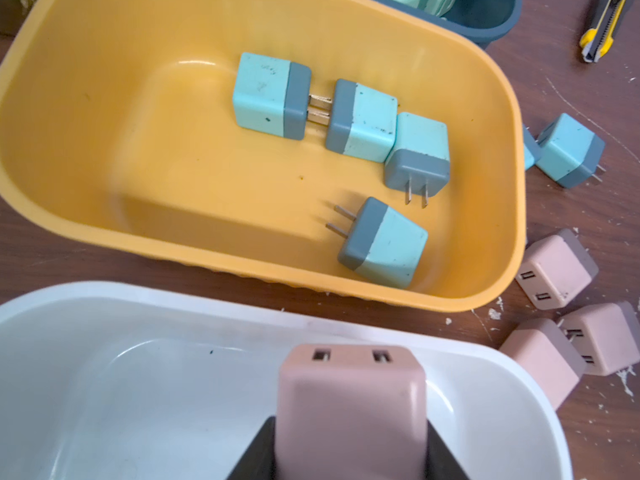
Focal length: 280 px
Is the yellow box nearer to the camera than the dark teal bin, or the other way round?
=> the yellow box
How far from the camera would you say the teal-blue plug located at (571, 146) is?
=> 0.237 meters
